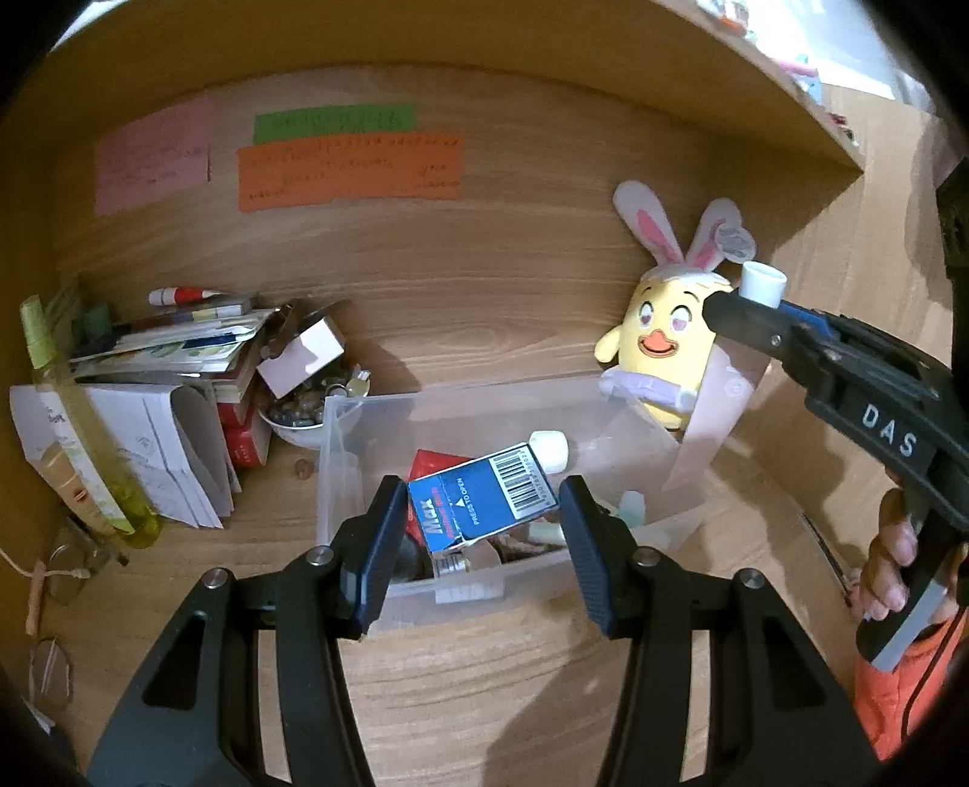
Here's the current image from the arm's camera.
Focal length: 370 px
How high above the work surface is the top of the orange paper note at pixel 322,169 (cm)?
26.7cm
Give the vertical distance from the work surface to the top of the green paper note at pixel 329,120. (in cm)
29.6cm
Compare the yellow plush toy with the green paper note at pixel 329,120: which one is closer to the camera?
the green paper note
